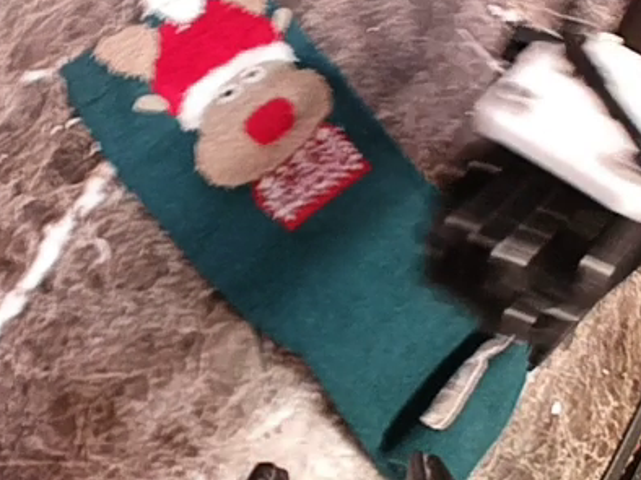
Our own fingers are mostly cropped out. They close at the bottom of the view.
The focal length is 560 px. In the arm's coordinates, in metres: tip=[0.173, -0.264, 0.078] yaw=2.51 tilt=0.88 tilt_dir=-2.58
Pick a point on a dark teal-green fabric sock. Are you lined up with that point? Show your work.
Dark teal-green fabric sock: pixel (243, 139)
Spot straight below the gripper: (249, 448)
Gap right in the picture: about -0.005 m
Gap up in the picture: about 0.099 m
Picture right, in the arm's axes = (cos(yaw), sin(yaw)) = (cos(2.51), sin(2.51)) = (-0.807, 0.590)
Picture up, in the arm's axes = (-sin(yaw), cos(yaw)) = (-0.590, -0.807)
Move = gap right * picture right + gap up * picture up = -0.005 * (-0.807, 0.590) + 0.099 * (-0.590, -0.807) = (-0.054, -0.083) m
Goal = tip + move = (0.173, -0.264) + (-0.054, -0.083) = (0.119, -0.347) m
Distance to move = sqrt((-0.054)^2 + (-0.083)^2) = 0.099 m
Lined up (within 0.02 m)? 0.099 >= 0.02, so no
